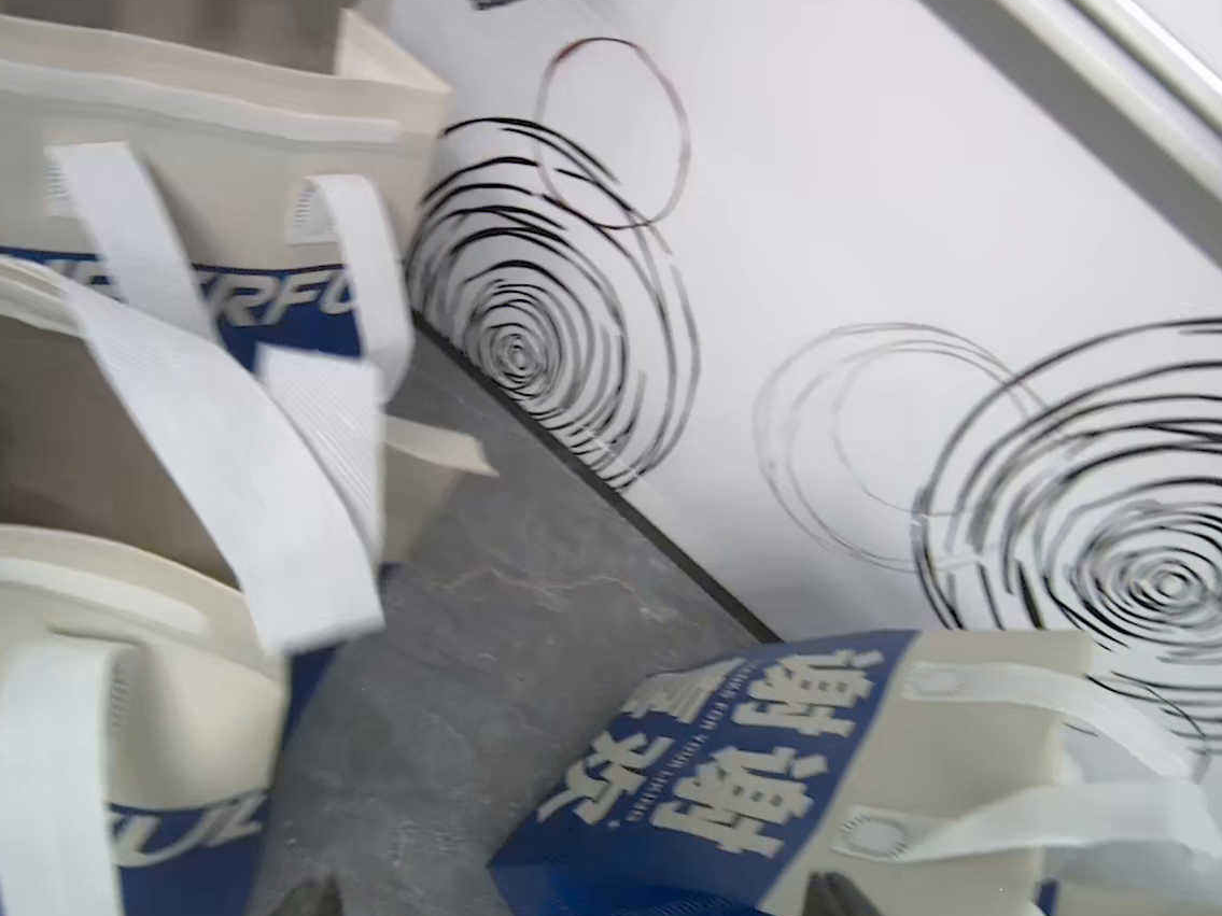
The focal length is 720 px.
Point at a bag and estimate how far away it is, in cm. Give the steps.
Location: (856, 754)
Endpoints: (508, 902), (1192, 784)
Size in the image = √((1192 - 508)² + (902 - 784)²) = 694 px
True size ≈ 31.6 cm
Depth = focal length · true size / size in the image = 720 · 31.6 / 694 = 32.8 cm
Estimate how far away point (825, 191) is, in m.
0.462
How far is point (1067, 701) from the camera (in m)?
0.303
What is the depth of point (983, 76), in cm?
39.4
